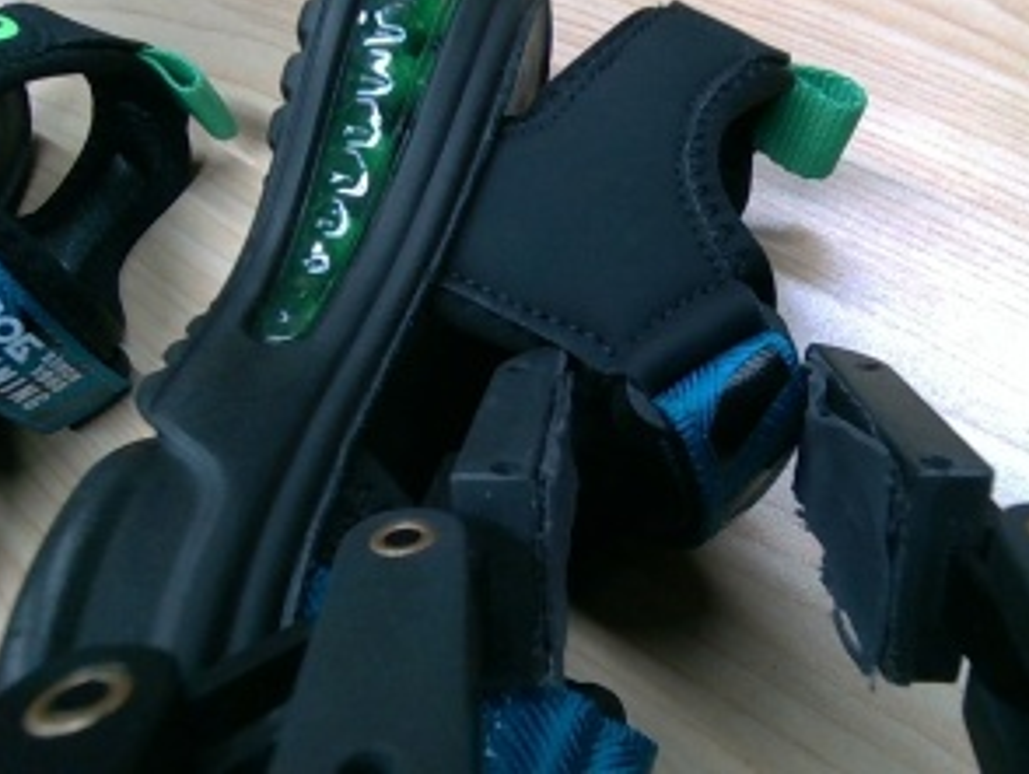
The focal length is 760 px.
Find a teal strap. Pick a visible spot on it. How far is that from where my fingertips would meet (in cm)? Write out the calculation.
Where the fingertips would meet: pixel (681, 412), depth ≈ 11.2 cm
Teal strap: pixel (806, 127), depth ≈ 13.6 cm
Ahead = object depth - fingertip depth = 13.6 - 11.2 = 2.4 cm
Right of the fingertips ≈ 2.5 cm
Down from the fingertips ≈ -4.9 cm
Straight-line distance = √(ahead² + right² + down²) = √(2.4² + 2.5² + (-4.9)²) = 6.0 cm
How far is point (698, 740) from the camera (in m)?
0.126
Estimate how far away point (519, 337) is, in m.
0.098
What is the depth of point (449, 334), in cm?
10.6
